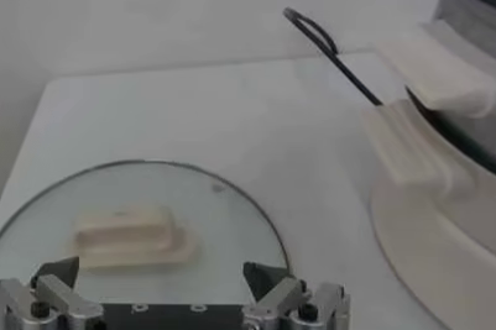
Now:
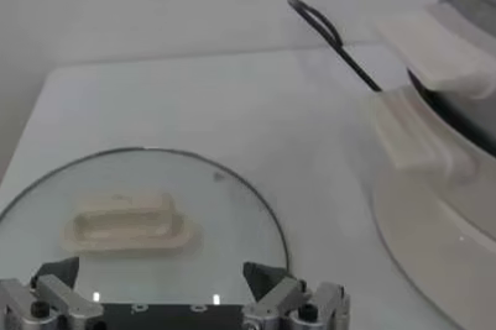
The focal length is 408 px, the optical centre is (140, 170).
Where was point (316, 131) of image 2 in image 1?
[313, 141]
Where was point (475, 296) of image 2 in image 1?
[476, 308]
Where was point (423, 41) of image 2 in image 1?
[420, 59]
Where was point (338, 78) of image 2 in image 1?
[334, 88]
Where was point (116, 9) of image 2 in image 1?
[113, 21]
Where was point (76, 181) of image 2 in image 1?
[75, 194]
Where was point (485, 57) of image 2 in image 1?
[482, 76]
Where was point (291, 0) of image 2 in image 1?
[286, 11]
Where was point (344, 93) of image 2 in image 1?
[340, 102]
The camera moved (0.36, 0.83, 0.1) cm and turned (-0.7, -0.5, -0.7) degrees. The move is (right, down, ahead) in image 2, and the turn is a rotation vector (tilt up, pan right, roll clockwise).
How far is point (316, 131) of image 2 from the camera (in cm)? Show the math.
Same point in image 1: (313, 141)
Lens distortion: small
With the camera's turn undone = (313, 141) rotated by (0.7, 0.5, 0.7) degrees = (318, 138)
Parallax in y = 138 - 131 = 7 px, too small to triangulate
Depth by eye ≈ 46.0 cm
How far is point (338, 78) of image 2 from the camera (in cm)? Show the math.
Same point in image 1: (334, 88)
Lens distortion: small
With the camera's turn undone = (334, 88) rotated by (0.7, 0.5, 0.7) degrees = (340, 85)
Parallax in y = 85 - 78 = 7 px, too small to triangulate
Depth by eye ≈ 53.7 cm
